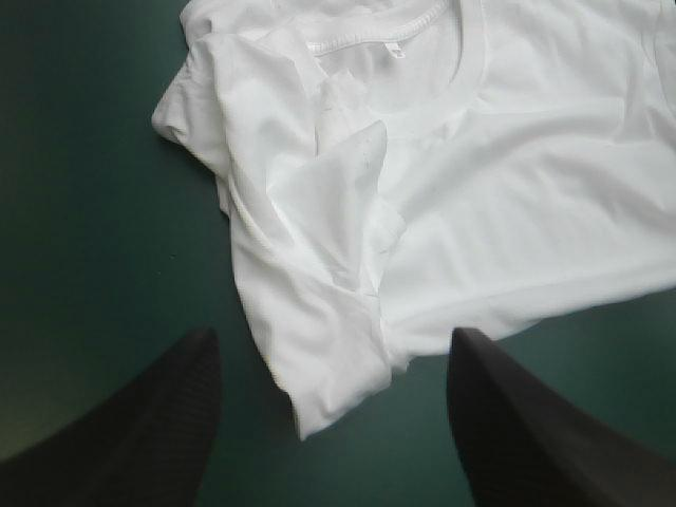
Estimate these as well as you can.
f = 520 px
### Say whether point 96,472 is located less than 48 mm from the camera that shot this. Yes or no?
no

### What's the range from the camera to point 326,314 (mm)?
329 mm

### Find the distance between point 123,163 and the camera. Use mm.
368 mm

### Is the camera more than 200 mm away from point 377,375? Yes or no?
yes

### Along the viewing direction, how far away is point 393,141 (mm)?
391 mm

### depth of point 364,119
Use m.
0.391 m

